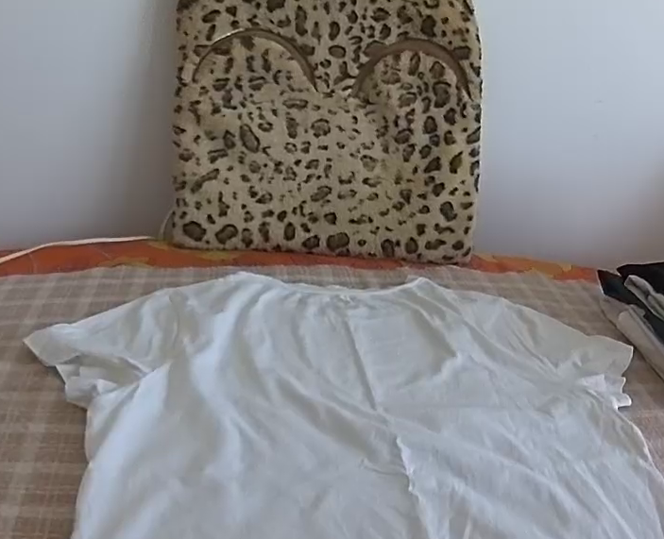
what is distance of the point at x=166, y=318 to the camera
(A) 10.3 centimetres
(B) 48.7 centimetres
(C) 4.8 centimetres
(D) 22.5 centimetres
(B)

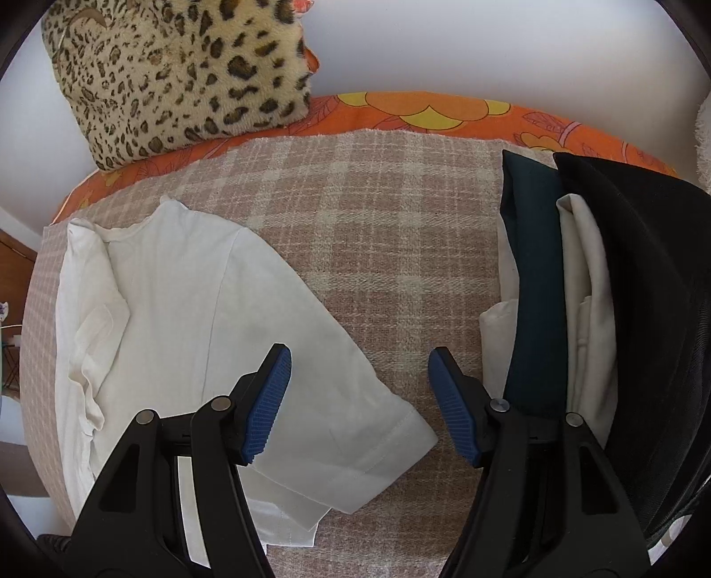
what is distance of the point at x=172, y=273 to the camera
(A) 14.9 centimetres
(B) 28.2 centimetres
(A)

